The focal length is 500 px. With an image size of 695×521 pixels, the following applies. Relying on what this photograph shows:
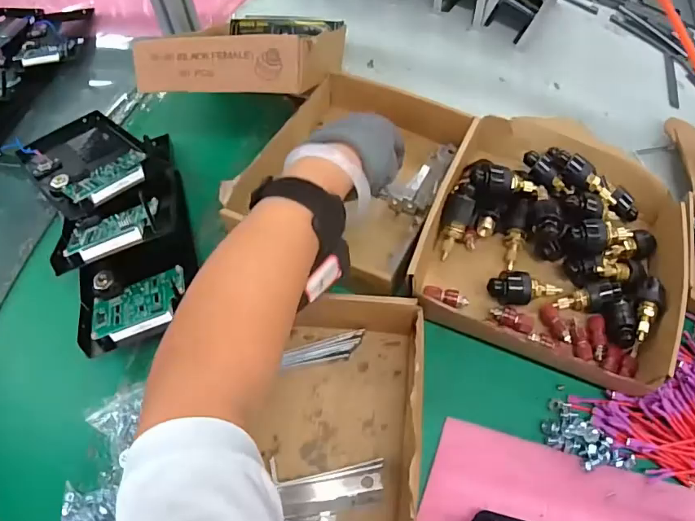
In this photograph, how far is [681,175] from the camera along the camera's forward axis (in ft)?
1.780

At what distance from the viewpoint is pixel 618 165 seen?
50.0cm

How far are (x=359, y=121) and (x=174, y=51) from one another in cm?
20.3

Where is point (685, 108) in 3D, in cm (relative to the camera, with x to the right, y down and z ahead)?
(51.0, -24.9, 61.1)

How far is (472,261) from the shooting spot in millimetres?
475

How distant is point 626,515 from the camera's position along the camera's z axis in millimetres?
354

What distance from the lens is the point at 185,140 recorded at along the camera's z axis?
0.570m

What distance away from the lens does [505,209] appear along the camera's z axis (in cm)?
47.8

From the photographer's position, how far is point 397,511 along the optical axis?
0.373 metres

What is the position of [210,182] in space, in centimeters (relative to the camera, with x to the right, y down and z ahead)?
(-15.0, -8.8, 53.6)

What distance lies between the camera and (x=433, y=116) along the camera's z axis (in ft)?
1.621

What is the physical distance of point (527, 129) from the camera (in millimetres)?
520

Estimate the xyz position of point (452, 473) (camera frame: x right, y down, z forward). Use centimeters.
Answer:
(8.9, 17.4, 38.1)
